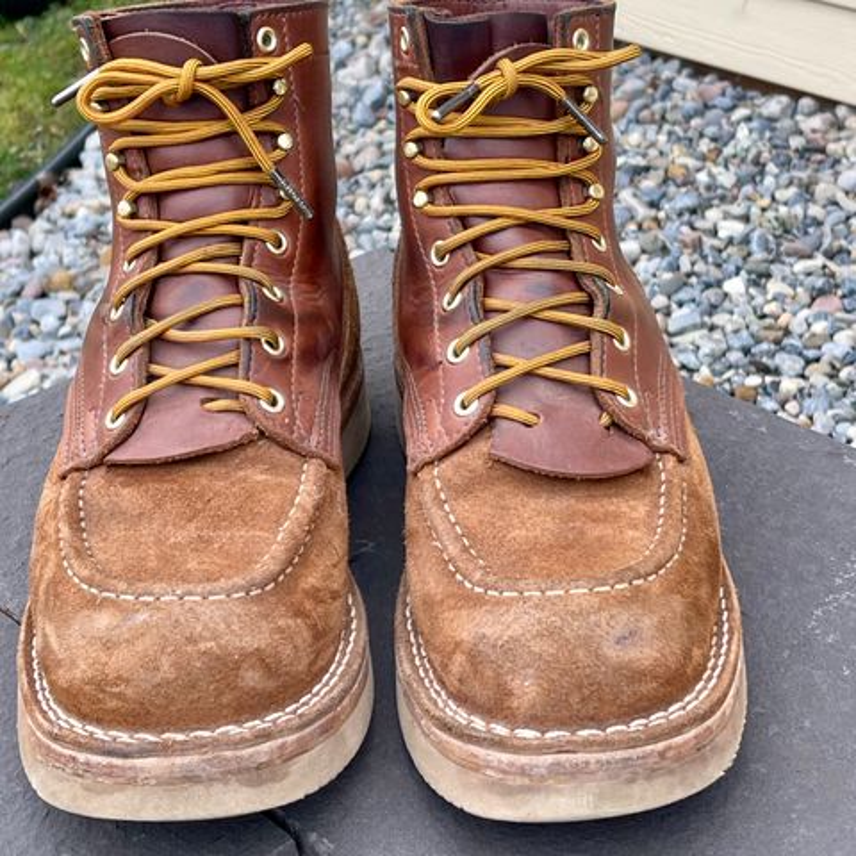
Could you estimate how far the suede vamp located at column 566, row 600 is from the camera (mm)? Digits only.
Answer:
605
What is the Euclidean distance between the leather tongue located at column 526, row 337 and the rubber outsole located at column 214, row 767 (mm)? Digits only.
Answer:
191
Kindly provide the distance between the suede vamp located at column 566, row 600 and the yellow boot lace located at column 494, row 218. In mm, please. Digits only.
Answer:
158
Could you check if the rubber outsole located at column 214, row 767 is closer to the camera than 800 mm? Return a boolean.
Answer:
true
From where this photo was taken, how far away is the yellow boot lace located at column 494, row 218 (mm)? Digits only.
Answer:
684
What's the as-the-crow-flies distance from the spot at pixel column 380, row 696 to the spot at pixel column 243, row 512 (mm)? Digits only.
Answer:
92
